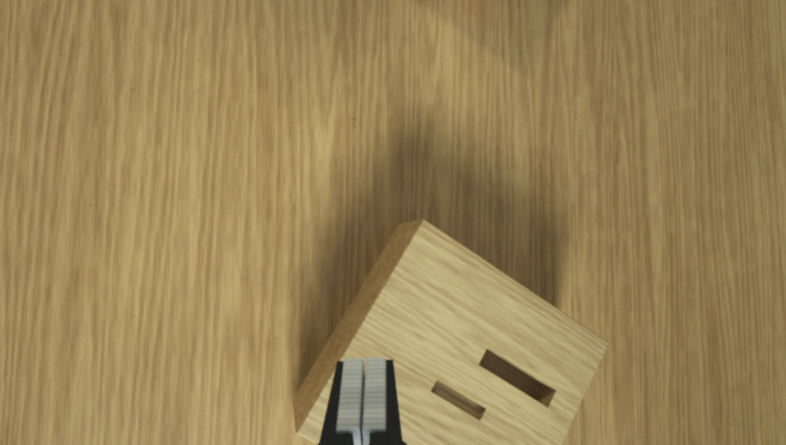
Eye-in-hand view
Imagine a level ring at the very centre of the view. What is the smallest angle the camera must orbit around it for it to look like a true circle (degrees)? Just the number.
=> 15
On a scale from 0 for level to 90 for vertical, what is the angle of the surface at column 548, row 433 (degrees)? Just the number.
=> 0
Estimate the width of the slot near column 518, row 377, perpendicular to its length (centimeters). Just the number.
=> 1
